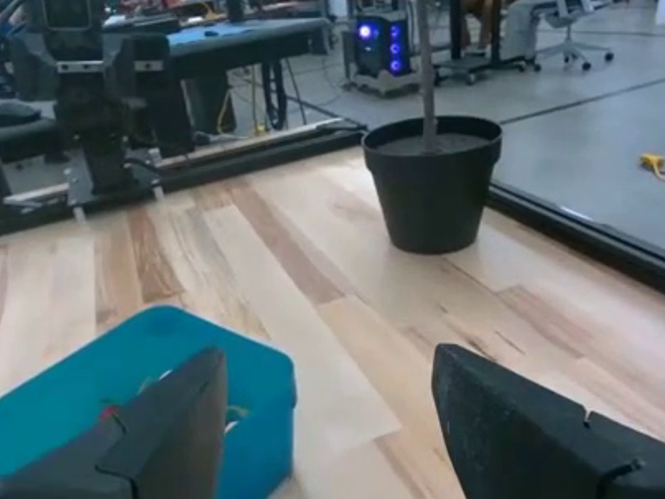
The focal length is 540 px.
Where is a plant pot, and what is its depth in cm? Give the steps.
Location: (433, 185)
Edges: (376, 185), (488, 185)
Size in the image = 488 - 376 = 112 px
Physical size ~ 9.6 cm
Depth = focal length * physical size / size in the image = 540 * 9.6 / 112 = 46.3 cm
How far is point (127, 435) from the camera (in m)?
0.067
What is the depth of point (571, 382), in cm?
32.6
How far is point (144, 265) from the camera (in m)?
0.557
